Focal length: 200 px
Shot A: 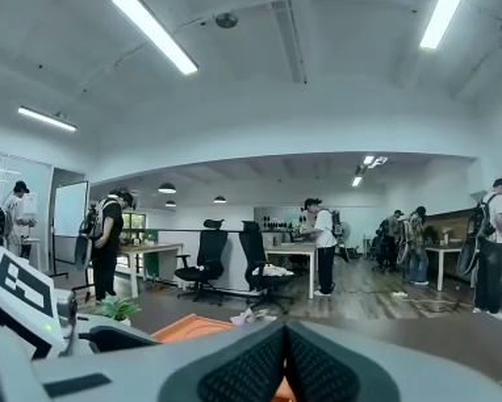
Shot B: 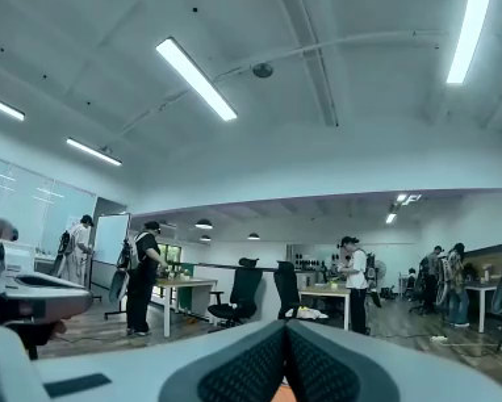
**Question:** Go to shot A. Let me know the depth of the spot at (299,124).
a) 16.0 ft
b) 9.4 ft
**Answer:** b)

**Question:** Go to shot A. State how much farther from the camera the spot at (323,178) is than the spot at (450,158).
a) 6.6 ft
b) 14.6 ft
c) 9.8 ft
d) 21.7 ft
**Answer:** c)

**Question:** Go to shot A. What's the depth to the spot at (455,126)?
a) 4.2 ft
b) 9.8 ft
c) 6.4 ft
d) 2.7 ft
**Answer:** c)

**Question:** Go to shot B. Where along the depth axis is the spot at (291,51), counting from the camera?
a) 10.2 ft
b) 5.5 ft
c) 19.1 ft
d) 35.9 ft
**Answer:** b)

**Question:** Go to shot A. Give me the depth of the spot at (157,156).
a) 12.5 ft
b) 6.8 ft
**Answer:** a)

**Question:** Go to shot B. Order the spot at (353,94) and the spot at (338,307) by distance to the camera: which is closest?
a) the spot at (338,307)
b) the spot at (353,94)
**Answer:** b)

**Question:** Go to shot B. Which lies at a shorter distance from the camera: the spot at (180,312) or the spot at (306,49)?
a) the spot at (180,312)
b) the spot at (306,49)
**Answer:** b)

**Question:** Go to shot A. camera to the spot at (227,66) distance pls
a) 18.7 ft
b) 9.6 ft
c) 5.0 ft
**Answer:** b)

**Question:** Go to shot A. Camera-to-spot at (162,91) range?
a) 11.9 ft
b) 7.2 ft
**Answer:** a)

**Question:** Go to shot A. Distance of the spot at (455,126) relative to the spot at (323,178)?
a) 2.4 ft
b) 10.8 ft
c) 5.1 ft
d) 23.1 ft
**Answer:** b)

